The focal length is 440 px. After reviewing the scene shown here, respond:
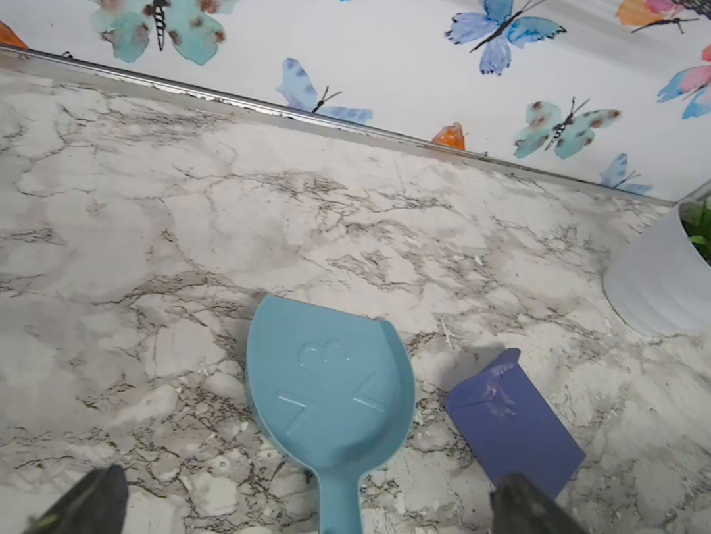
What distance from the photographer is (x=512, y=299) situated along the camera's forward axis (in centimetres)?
50.8

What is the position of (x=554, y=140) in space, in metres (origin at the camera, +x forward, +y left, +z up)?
(0.666, -0.281, 0.172)

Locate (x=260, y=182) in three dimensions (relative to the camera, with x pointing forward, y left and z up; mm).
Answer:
(426, 95, 78)

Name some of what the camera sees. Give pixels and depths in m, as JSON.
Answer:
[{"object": "light blue scoop", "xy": [328, 394], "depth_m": 0.351}]

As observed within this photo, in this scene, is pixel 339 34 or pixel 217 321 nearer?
pixel 217 321

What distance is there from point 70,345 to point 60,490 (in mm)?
83

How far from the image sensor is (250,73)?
1.543 ft

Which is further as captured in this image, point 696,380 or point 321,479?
point 696,380

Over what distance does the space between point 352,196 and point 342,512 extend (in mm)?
284

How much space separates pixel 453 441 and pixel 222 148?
32.6 cm

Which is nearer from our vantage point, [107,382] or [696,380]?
[107,382]

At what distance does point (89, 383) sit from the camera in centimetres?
27.8

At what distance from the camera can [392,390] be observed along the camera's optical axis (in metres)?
0.375

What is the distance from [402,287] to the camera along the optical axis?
44.4 cm

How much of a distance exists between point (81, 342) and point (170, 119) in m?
0.226

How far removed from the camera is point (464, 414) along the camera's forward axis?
1.321 feet

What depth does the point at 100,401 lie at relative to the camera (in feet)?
0.908

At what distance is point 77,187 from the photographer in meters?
0.335
